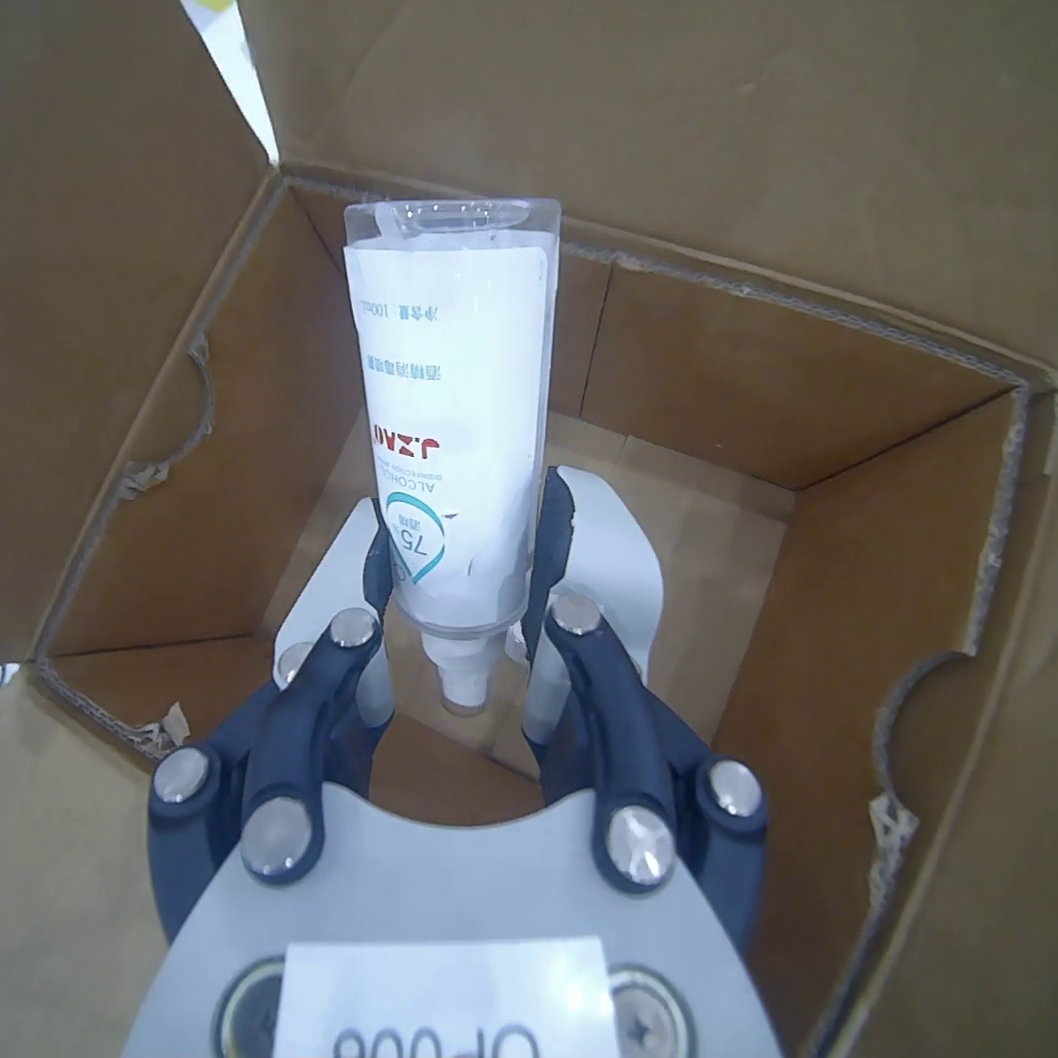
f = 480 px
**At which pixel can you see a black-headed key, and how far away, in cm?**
No black-headed key in this image

